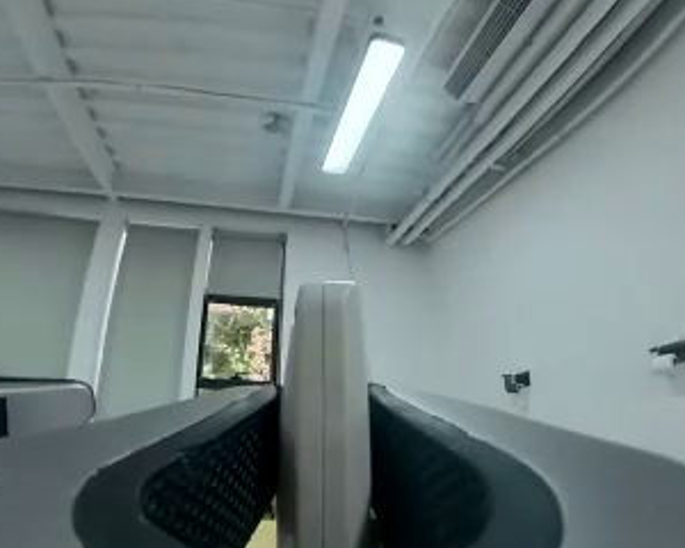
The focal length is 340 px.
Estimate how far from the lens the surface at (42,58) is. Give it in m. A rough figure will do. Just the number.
1.53
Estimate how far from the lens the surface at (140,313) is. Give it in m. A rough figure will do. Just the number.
3.34
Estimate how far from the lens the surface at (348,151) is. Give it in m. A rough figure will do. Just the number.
2.48
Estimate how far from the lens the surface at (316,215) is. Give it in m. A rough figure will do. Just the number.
3.76
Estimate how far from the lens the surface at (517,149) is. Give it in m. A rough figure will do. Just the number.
2.62
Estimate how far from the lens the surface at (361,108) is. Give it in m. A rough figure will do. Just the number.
2.04
